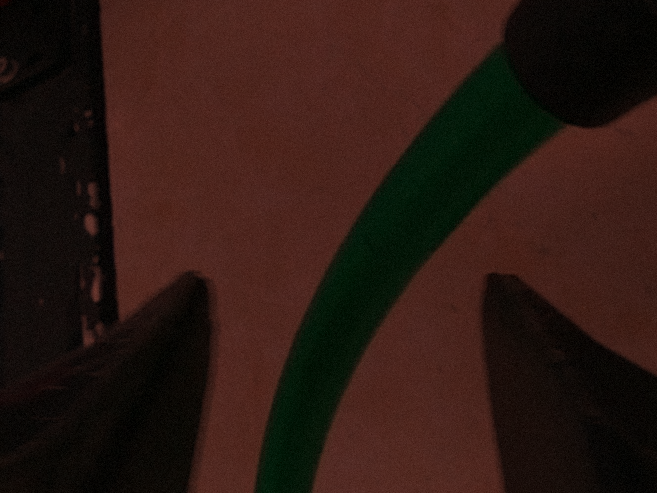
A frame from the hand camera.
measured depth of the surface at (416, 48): 36.1 cm
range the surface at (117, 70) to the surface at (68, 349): 14.6 cm
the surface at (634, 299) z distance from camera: 28.7 cm
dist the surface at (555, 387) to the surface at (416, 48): 28.3 cm
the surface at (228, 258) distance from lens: 37.3 cm
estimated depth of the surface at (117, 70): 44.5 cm
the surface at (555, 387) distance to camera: 9.6 cm
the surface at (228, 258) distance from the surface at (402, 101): 10.0 cm
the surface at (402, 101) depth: 35.6 cm
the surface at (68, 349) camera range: 39.7 cm
